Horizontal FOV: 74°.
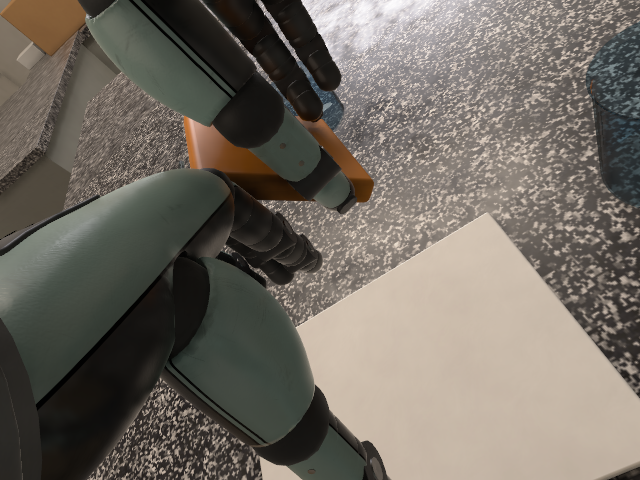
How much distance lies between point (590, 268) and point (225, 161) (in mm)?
351

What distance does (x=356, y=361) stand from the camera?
1.464ft

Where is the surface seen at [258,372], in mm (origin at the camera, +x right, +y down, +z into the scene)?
(-13, 29, 91)

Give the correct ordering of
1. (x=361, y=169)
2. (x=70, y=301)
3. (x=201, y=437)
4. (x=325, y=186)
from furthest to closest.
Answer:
(x=201, y=437) > (x=361, y=169) > (x=325, y=186) > (x=70, y=301)

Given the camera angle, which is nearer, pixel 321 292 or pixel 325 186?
pixel 325 186

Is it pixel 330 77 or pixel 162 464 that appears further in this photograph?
pixel 162 464

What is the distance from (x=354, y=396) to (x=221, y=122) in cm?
36.6

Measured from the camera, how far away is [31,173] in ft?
5.877

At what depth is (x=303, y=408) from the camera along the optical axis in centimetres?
10.2

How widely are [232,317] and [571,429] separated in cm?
33.6

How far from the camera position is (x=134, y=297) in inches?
2.81

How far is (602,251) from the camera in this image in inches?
14.83

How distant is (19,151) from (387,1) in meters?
1.740

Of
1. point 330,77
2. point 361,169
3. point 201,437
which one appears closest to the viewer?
point 361,169

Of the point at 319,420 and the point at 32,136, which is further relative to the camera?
the point at 32,136

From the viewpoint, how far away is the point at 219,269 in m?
0.092

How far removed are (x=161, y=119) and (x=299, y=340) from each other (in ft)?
3.850

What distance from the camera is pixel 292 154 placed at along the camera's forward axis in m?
0.137

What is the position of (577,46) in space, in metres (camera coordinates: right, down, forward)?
(0.310, -0.233, 0.508)

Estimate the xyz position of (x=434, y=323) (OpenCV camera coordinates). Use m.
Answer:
(0.114, 0.083, 0.421)

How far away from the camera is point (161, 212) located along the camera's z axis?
9.3 cm

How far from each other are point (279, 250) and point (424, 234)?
34.1 centimetres

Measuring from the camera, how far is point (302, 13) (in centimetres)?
19.8
